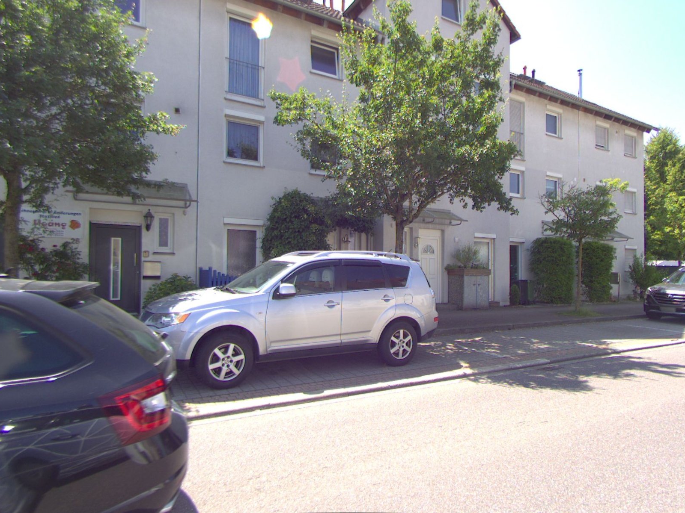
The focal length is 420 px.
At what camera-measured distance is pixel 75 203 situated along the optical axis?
31.4ft

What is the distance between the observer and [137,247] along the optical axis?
33.4 ft

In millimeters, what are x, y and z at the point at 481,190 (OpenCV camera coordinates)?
(3033, -1390, 9117)

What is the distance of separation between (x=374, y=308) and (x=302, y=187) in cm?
674

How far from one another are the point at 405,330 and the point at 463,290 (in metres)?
7.50

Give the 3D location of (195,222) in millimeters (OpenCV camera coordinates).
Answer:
(-3707, -821, 10780)

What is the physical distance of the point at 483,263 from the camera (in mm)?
14031

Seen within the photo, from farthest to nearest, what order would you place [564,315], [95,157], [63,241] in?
[564,315]
[63,241]
[95,157]

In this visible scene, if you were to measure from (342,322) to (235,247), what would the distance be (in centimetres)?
616

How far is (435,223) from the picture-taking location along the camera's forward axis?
13845mm

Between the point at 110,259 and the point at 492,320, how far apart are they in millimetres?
9286

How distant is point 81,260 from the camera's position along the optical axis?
955 cm

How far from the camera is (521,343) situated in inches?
324

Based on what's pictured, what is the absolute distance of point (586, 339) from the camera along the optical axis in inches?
342

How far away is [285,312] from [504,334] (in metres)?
5.80

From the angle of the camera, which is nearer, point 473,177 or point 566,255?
point 473,177

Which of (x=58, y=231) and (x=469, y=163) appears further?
(x=58, y=231)

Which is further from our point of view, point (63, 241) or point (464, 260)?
point (464, 260)

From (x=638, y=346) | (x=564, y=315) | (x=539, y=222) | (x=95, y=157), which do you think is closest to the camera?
(x=95, y=157)

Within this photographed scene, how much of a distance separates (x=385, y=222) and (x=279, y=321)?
7.91 meters

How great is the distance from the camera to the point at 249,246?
38.4 ft

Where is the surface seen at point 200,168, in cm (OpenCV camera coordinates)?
(-360, -216, 1085)

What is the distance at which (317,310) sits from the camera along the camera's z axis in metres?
5.77
